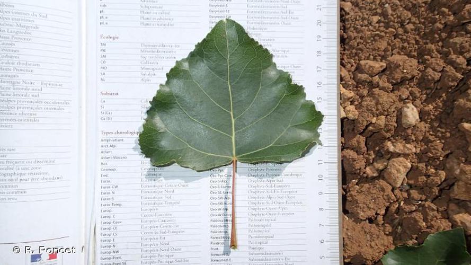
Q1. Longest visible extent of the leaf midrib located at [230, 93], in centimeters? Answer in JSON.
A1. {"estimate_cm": 8.8}

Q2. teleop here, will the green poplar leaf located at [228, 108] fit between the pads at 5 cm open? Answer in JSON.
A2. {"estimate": false}

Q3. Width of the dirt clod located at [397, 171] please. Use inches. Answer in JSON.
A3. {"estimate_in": 0.5}

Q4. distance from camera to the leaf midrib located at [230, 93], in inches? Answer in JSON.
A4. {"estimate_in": 11.3}

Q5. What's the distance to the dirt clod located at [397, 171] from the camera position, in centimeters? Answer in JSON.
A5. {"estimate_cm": 30.5}

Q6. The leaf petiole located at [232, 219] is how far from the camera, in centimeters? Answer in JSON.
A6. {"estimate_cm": 30.8}

